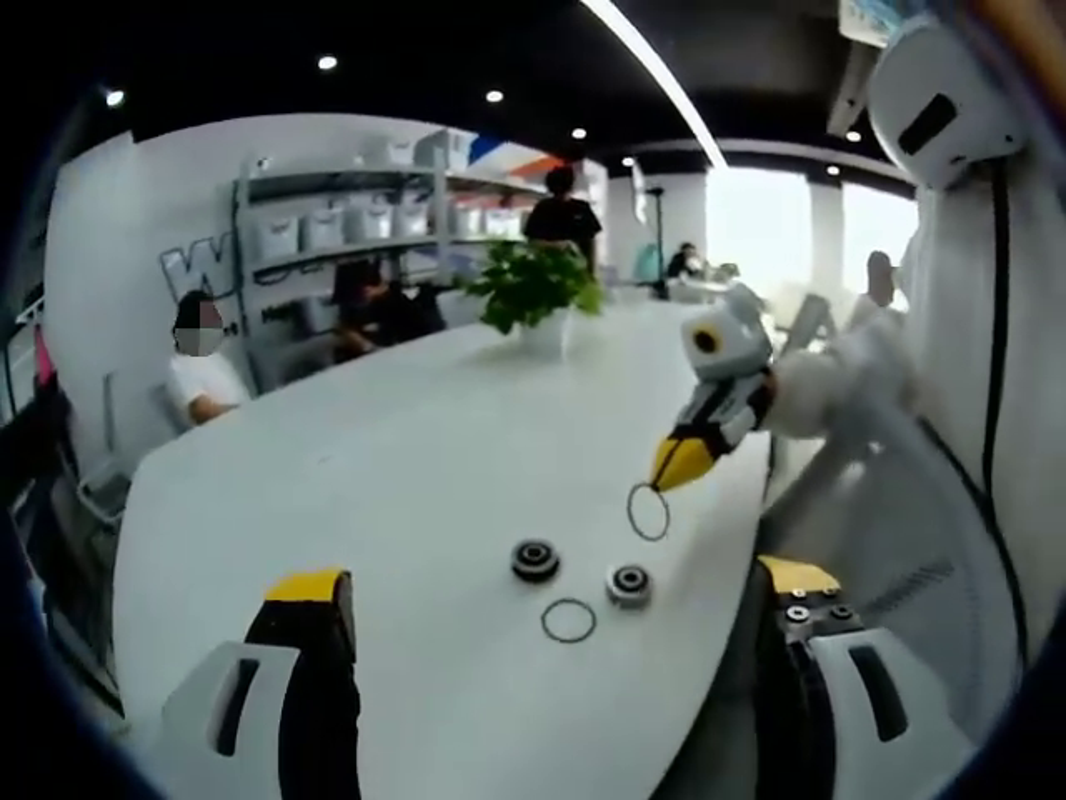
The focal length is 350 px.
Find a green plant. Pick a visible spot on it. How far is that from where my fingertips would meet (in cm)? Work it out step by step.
Where the fingertips would meet: pixel (554, 573), depth ≈ 11.6 cm
Green plant: pixel (527, 282), depth ≈ 83.4 cm
Forward = object depth - fingertip depth = 83.4 - 11.6 = 71.8 cm
Right of the fingertips ≈ -4.7 cm
Down from the fingertips ≈ -36.8 cm
Straight-line distance = √(forward² + right² + down²) = √(71.8² + (-4.7)² + (-36.8)²) = 80.8 cm
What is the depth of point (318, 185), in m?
1.66
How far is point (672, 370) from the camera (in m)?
0.79
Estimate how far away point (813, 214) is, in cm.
319.8
